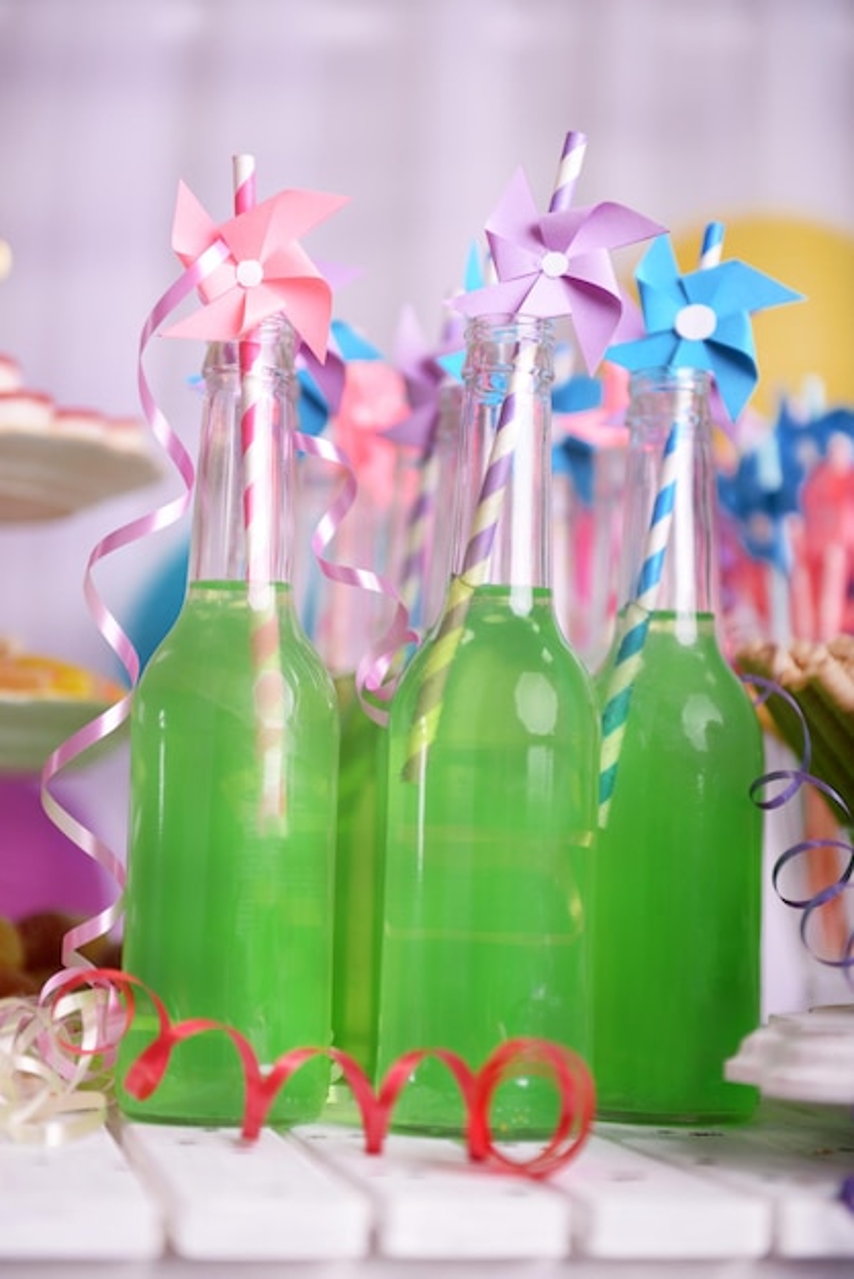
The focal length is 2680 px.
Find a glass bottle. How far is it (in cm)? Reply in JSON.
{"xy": [489, 783], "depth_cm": 73.8}
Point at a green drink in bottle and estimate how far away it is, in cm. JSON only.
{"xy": [235, 789], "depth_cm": 74.0}
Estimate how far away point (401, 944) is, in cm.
74.2
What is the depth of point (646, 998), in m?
0.78
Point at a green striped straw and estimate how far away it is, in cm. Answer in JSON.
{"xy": [483, 511], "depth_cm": 75.8}
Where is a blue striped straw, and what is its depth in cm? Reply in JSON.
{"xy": [644, 591], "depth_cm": 80.7}
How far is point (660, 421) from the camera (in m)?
0.82
